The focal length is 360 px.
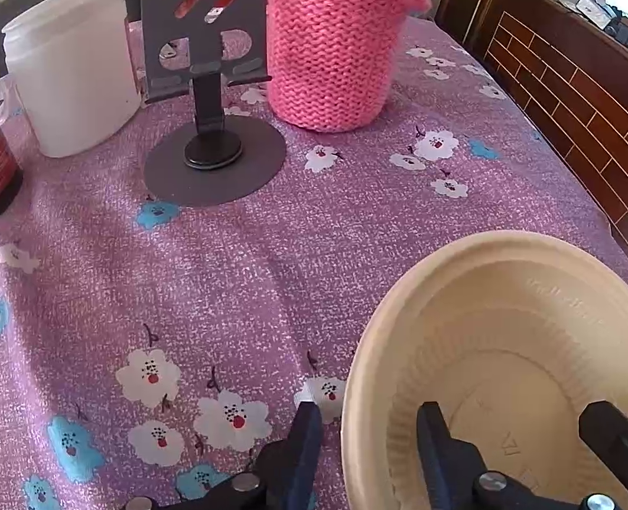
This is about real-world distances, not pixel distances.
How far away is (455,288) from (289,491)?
81 millimetres

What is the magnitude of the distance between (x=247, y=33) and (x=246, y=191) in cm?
8.1

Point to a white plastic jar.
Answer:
(75,74)

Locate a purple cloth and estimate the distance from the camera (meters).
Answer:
[228,286], 0.149 meters

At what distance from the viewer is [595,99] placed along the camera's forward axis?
0.567 m

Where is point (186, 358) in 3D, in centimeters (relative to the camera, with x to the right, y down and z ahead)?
(-5.0, 3.8, 13.0)

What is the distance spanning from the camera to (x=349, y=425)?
80 mm

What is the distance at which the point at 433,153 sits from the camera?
205 millimetres

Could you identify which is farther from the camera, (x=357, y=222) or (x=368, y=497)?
(x=357, y=222)

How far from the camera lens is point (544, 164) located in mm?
209

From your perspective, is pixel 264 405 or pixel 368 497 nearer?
pixel 368 497

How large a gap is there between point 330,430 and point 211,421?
44 millimetres

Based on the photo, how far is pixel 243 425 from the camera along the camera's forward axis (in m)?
0.117

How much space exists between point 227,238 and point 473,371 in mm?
122

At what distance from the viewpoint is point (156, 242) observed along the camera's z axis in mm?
161

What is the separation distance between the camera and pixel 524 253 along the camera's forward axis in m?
0.117

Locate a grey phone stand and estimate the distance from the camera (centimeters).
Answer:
(211, 97), 18.3 centimeters

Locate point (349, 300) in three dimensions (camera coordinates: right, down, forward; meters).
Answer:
(0.014, 0.019, 0.148)

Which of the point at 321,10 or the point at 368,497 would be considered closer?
the point at 368,497

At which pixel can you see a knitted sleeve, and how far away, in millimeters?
(332, 44), 162 millimeters

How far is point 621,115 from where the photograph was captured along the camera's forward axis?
20.01 inches
